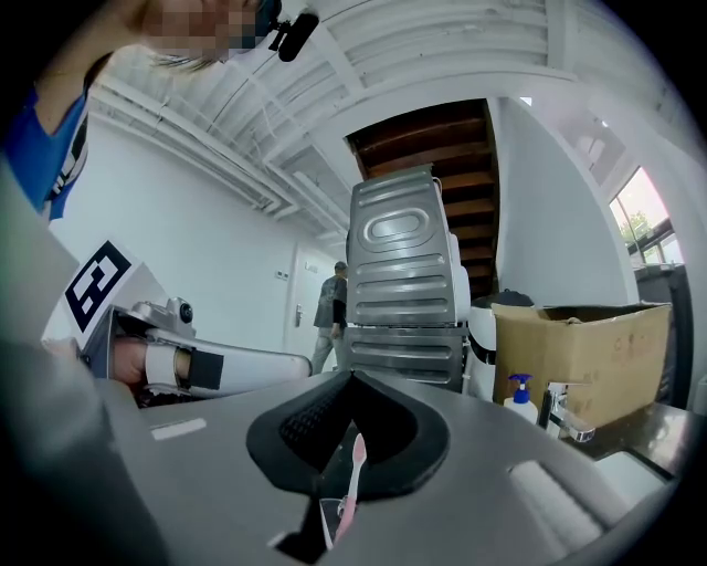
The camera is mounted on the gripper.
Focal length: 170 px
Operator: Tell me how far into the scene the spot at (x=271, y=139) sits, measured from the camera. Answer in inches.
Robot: I'd say 49.1 inches.
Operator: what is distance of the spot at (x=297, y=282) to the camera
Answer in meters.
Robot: It's roughly 2.403 meters from the lens.
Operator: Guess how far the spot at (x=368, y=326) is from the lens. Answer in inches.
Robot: The camera is 28.5 inches from the spot at (x=368, y=326).
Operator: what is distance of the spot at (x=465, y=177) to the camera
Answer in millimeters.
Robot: That's 1220 millimeters.
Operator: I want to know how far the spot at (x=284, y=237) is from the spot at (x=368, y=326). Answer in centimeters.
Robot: Looks like 204.1 centimeters.
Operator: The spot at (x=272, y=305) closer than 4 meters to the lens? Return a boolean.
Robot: true
